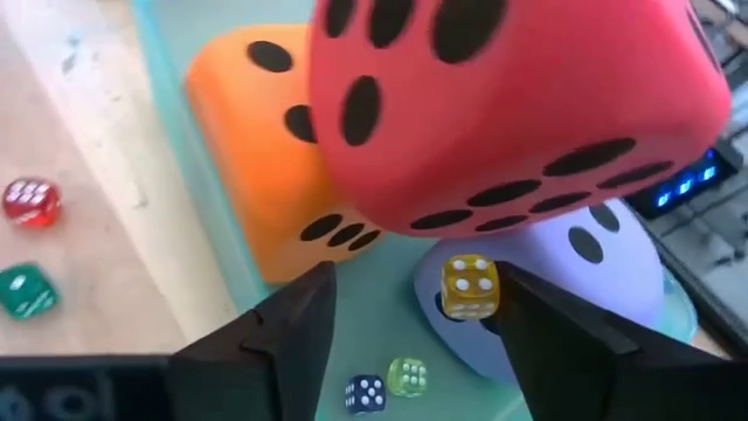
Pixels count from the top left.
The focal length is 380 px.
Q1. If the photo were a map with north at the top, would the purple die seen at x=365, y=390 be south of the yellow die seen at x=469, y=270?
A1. yes

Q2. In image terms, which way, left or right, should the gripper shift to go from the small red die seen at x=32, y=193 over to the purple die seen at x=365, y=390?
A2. right

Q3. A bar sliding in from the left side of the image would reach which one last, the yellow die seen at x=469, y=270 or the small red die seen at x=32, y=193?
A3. the yellow die

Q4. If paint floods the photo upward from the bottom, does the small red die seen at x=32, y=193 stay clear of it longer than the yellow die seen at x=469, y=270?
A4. yes

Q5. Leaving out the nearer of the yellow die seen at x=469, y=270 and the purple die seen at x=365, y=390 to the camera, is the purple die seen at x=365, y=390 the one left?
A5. yes

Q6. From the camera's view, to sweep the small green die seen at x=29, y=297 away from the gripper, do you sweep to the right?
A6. no

